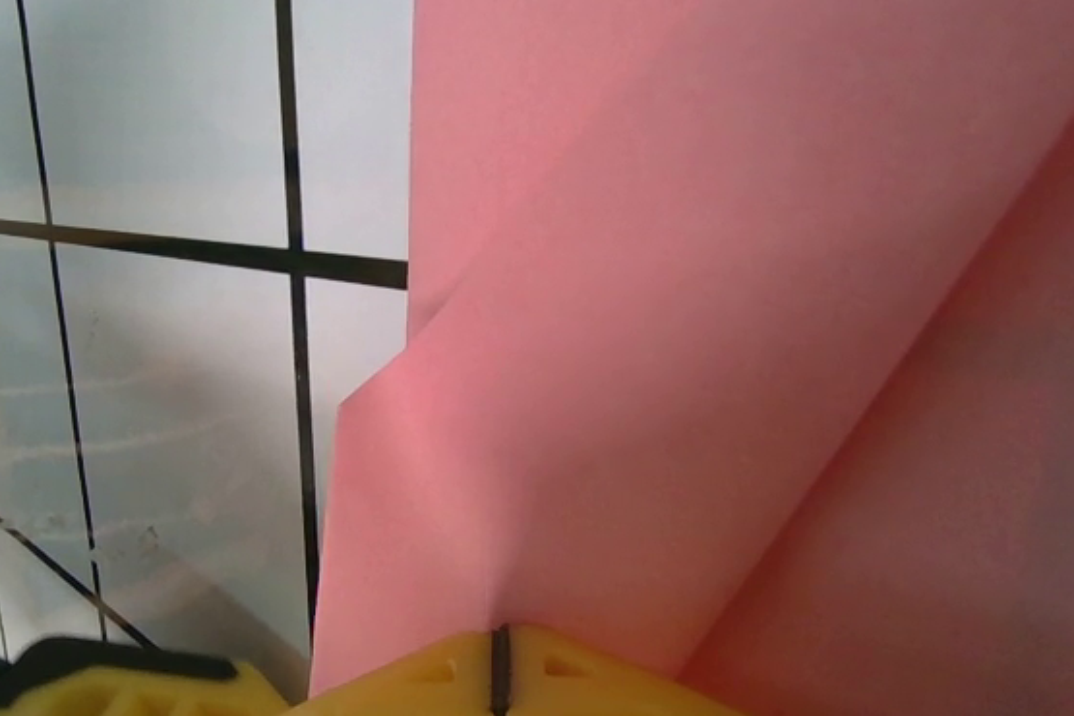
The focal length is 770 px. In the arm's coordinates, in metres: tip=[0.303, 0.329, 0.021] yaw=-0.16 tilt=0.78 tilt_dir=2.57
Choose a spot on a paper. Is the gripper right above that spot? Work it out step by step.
Paper: at (699, 306)
Where the gripper would land: (546, 645)
Error right in the picture: about 0.023 m
Error up in the picture: about 0.045 m
Picture right, in the arm's axes = (cos(yaw), sin(yaw)) = (cos(-0.16), sin(-0.16)) = (0.987, -0.159)
Picture up, in the arm's axes = (-sin(yaw), cos(yaw)) = (0.159, 0.987)
Move = error right * picture right + error up * picture up = 0.023 * (0.987, -0.159) + 0.045 * (0.159, 0.987) = (0.030, 0.041) m
Target = tip + move = (0.303, 0.329) + (0.030, 0.041) = (0.333, 0.370) m
Length of the move = sqrt(0.030^2 + 0.041^2) = 0.051 m
Lined up (within 0.02 m)? 0.051 >= 0.02, so no
